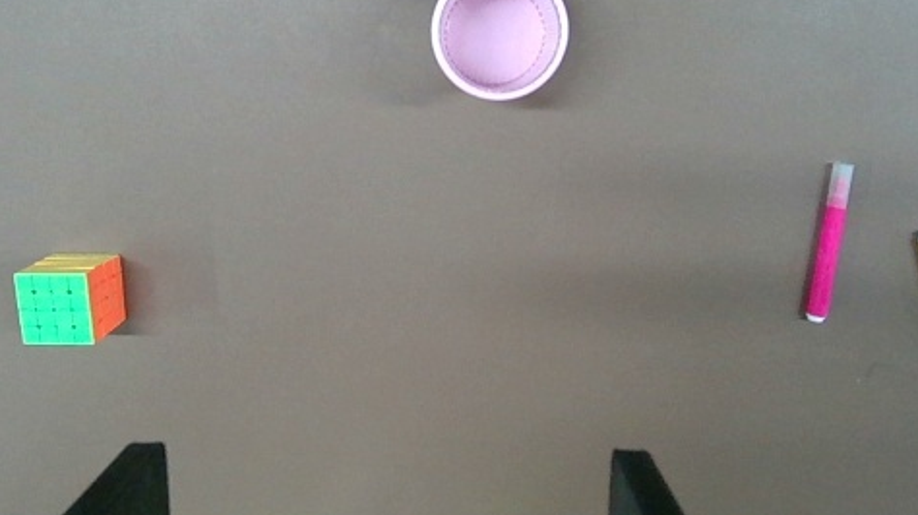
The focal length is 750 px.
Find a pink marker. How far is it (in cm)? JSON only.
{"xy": [827, 242], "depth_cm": 60.4}
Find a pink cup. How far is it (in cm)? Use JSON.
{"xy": [502, 33], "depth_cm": 57.8}
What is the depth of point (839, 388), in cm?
63.4
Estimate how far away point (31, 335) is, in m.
0.59
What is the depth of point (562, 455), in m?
0.65
